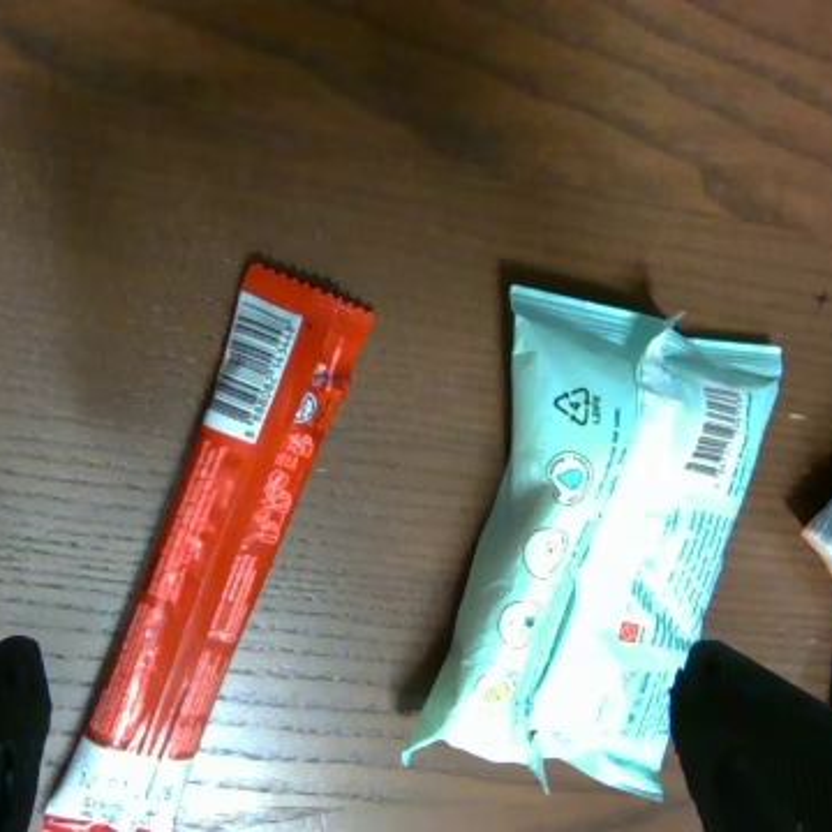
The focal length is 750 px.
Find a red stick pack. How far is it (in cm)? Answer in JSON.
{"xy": [299, 331], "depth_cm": 18.1}
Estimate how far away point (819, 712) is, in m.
0.072
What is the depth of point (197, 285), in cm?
18.0
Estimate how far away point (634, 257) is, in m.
0.204
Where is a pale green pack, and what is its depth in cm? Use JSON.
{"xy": [643, 403], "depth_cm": 18.4}
